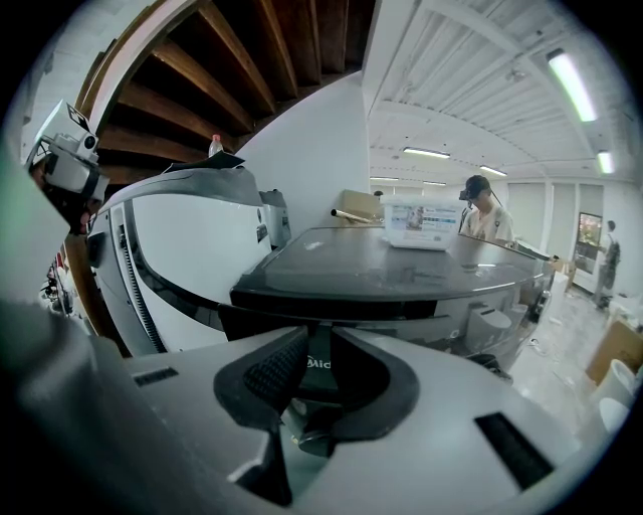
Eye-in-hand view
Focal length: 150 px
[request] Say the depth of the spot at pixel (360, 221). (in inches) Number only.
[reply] 36
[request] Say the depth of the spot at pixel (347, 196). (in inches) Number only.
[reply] 54
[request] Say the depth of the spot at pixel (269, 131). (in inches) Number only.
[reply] 48
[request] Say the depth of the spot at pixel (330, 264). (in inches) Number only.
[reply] 8
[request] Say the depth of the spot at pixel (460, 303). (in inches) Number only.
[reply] 4
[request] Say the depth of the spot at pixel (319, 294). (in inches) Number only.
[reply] 5
